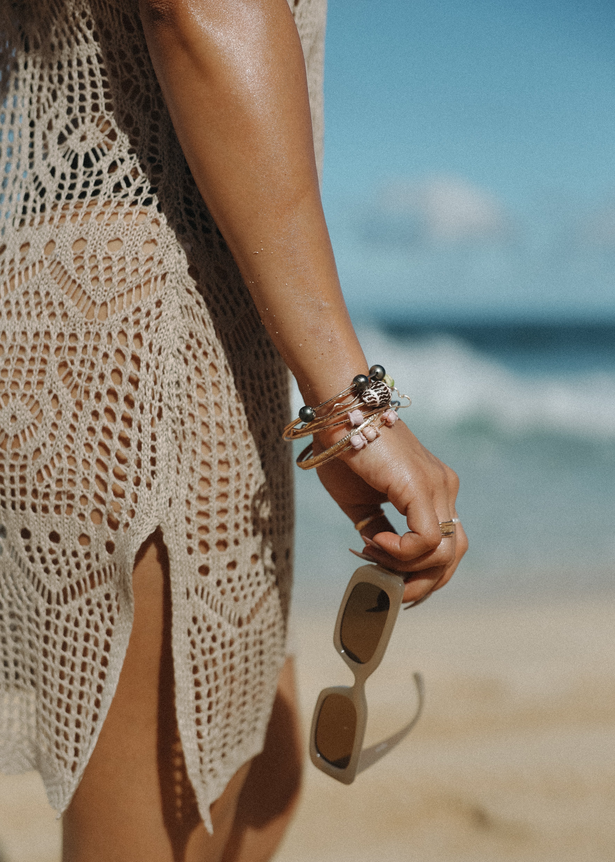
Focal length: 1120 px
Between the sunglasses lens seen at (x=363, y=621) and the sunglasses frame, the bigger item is the sunglasses frame.
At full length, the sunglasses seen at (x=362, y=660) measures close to 138 mm.
